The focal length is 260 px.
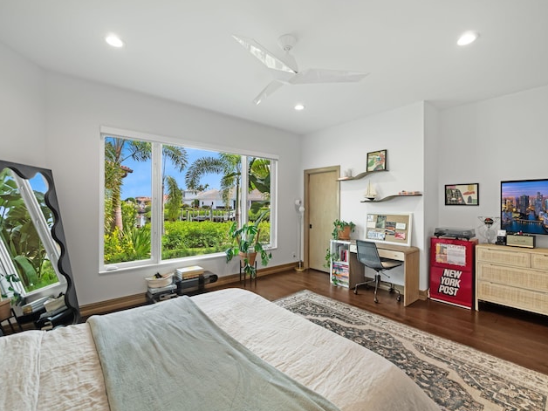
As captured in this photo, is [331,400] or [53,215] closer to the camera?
[331,400]

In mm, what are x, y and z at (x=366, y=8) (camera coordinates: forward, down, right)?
(1864, -1430, 668)

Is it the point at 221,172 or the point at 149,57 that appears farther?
the point at 221,172

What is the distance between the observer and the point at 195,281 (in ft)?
11.6

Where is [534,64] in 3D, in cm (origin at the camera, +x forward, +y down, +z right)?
(256, -141, 260)

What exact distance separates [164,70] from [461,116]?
13.0 ft

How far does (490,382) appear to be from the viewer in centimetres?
188

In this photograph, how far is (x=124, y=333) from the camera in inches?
53.5

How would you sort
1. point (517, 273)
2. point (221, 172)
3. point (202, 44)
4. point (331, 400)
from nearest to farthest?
point (331, 400), point (202, 44), point (517, 273), point (221, 172)

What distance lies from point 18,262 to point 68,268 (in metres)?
0.48

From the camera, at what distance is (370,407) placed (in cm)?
90

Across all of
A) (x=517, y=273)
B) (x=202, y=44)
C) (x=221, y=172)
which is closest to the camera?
(x=202, y=44)

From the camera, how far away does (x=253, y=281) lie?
4320mm

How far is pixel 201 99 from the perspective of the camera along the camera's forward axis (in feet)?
11.6

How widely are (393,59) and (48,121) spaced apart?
3.63 m

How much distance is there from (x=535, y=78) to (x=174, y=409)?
14.3 ft

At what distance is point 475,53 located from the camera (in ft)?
7.84

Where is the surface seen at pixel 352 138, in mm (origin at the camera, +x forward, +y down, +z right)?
(4458, -1163, 1352)

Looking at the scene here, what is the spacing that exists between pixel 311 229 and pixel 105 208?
3531 millimetres

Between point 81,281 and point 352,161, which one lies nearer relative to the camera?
point 81,281

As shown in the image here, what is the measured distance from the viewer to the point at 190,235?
3976 mm

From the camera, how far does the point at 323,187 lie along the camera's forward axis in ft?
16.4

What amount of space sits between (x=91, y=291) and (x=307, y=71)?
3342mm
